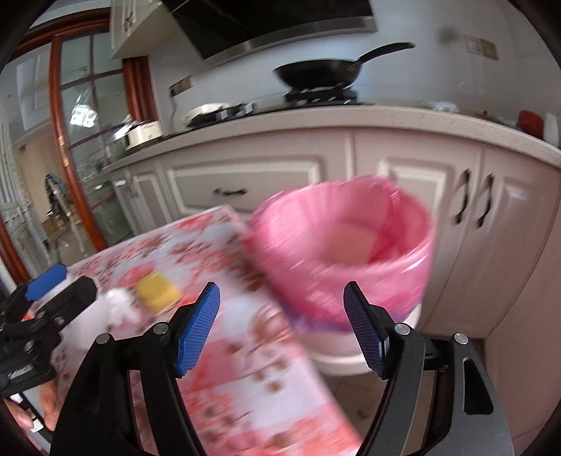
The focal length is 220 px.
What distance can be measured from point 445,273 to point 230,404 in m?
0.574

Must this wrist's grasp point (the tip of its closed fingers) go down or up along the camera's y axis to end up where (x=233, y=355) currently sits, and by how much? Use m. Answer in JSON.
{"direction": "down", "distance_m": 0.093}

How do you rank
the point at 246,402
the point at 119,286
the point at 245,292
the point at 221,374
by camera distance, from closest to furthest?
the point at 246,402, the point at 221,374, the point at 245,292, the point at 119,286

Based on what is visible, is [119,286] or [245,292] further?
[119,286]

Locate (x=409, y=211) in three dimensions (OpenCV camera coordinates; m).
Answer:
(0.189, -0.030, 0.281)

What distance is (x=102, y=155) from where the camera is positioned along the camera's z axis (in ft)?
3.753

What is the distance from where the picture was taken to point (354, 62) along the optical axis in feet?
1.486

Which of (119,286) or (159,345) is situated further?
(119,286)

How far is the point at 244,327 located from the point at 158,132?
4.944 ft

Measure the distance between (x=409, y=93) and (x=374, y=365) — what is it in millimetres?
1007

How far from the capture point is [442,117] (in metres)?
0.266

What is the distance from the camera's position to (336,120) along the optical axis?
14.62 inches

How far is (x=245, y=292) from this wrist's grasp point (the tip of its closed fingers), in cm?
15.8

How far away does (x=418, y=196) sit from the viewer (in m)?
0.398

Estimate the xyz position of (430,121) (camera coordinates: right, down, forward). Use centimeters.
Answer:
(26.6, -19.7, 28.4)

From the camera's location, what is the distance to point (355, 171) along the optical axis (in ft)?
1.451

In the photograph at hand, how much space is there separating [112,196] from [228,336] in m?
1.704

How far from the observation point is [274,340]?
20.8 cm

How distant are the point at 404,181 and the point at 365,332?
417 mm

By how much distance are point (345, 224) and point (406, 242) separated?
0.421 feet

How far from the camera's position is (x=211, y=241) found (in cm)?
39.6

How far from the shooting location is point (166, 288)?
25.2cm

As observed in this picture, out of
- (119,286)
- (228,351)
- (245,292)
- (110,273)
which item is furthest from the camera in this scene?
(110,273)

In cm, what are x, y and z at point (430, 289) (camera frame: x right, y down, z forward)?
(42.5, 16.5, 49.8)

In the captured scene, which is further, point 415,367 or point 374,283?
point 374,283

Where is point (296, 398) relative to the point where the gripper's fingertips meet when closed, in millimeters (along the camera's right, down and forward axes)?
(12, 111, 20)

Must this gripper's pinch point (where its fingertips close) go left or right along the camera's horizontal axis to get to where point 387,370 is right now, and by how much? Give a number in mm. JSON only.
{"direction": "right", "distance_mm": 36}
